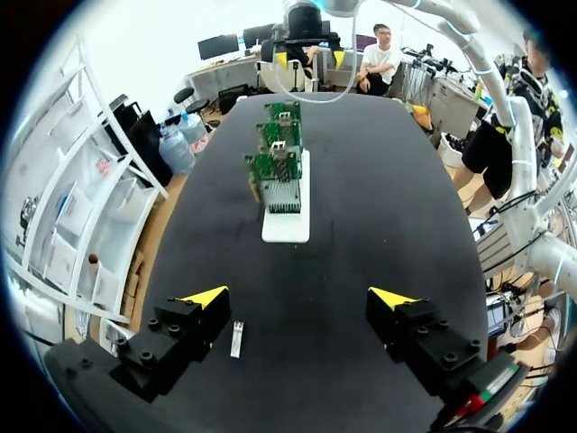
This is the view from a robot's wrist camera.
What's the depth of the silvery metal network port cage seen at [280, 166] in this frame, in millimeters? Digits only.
218
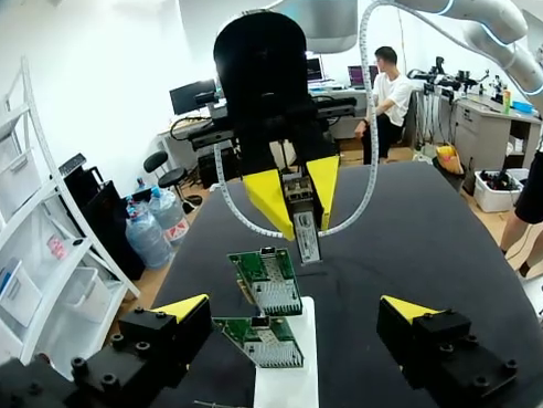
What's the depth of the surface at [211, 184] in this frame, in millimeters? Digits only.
2674
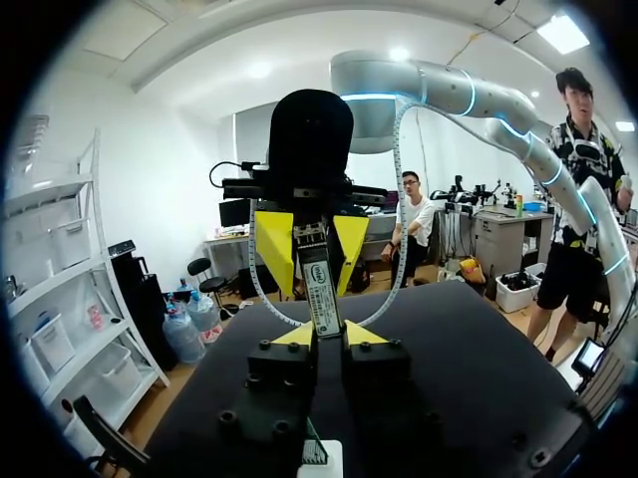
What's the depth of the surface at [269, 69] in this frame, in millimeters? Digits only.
1663
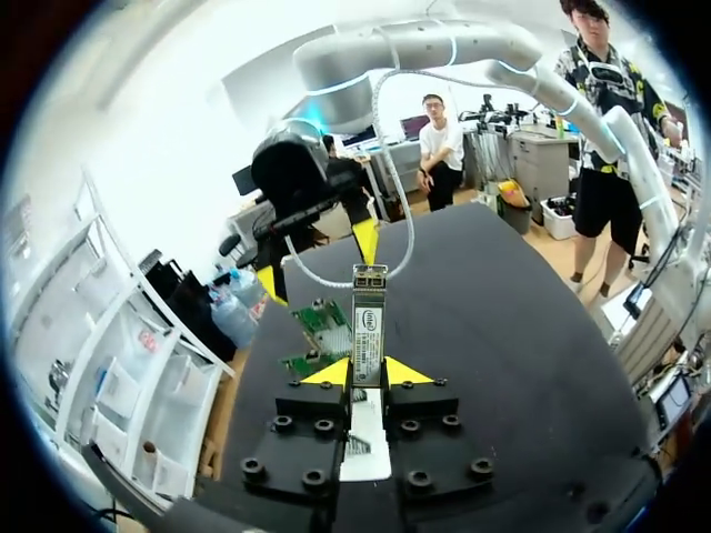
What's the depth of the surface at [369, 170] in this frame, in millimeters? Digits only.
2116
